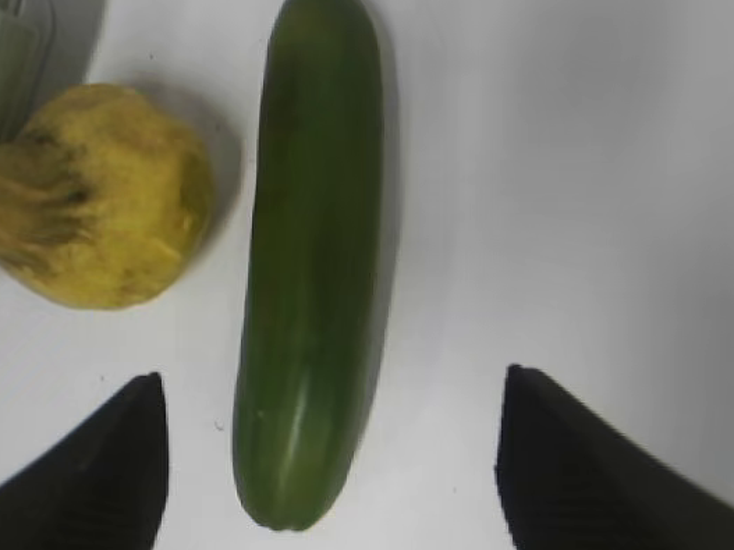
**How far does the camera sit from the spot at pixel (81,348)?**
26.1 cm or so.

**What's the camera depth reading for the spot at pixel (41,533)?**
About 7.0 cm from the camera.

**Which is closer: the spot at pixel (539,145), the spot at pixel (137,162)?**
It looks like the spot at pixel (137,162) is nearer.

